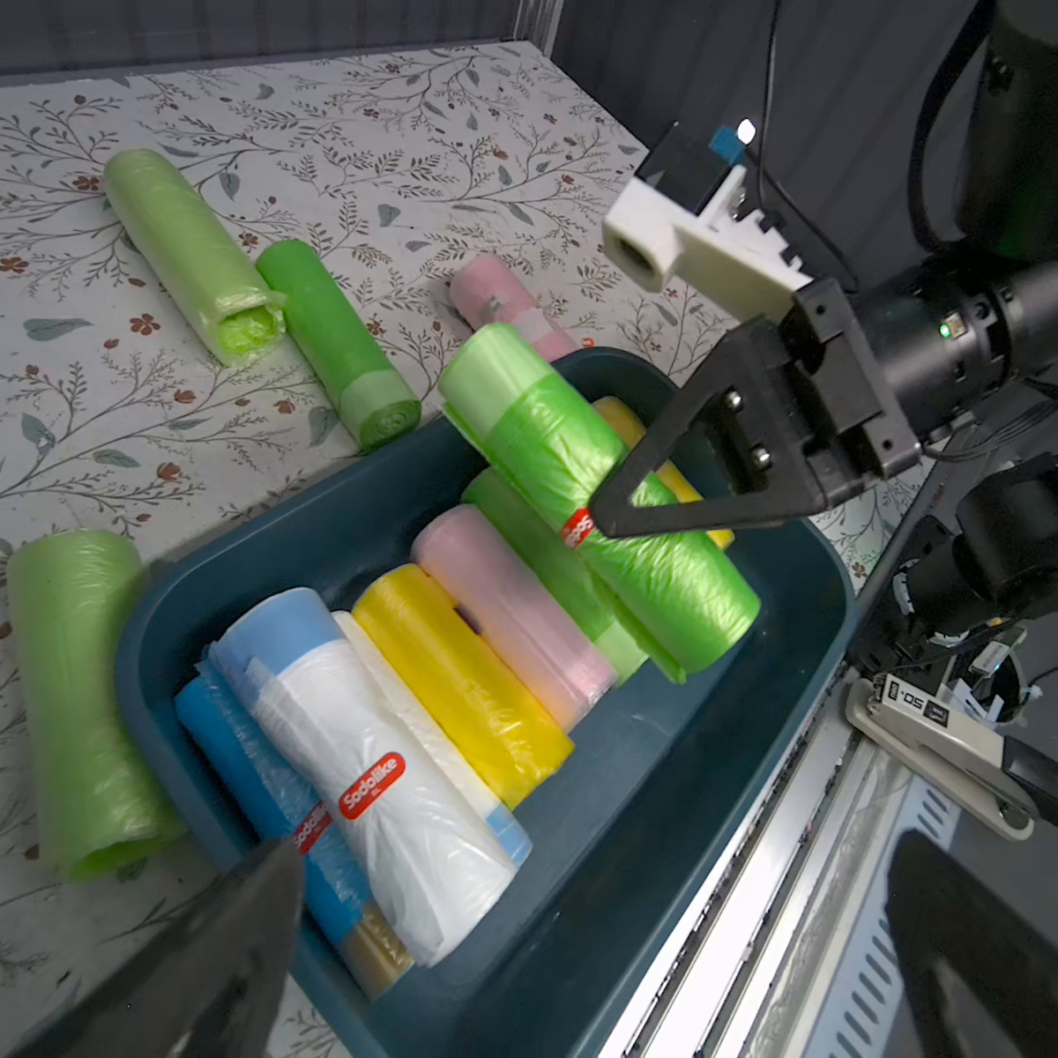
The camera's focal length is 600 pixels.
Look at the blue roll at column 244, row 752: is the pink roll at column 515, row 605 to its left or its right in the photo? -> right
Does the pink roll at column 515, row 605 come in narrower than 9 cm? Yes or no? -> yes
